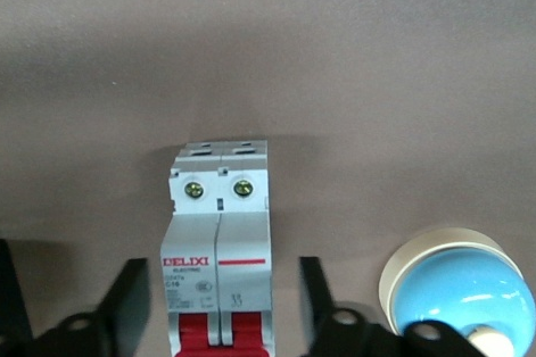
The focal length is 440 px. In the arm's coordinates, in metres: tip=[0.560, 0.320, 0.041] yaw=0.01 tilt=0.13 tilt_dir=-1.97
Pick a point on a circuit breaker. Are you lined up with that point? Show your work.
Circuit breaker: at (220, 252)
Going straight down, the gripper lands at: (222, 277)
Error right in the image ~ 0.001 m
Error up in the image ~ 0.021 m
Image right, in the arm's axes = (cos(yaw), sin(yaw)) = (cos(0.01), sin(0.01)) = (1.000, 0.010)
Image up, in the arm's axes = (-sin(yaw), cos(yaw)) = (-0.010, 1.000)
Move = error right * image right + error up * image up = 0.001 * (1.000, 0.010) + 0.021 * (-0.010, 1.000) = (0.001, 0.021) m
New position = tip + move = (0.560, 0.320) + (0.001, 0.021) = (0.561, 0.341) m
Length of the move = sqrt(0.001**2 + 0.021**2) = 0.021 m
Lined up (within 0.02 m)? 0.021 >= 0.02, so no
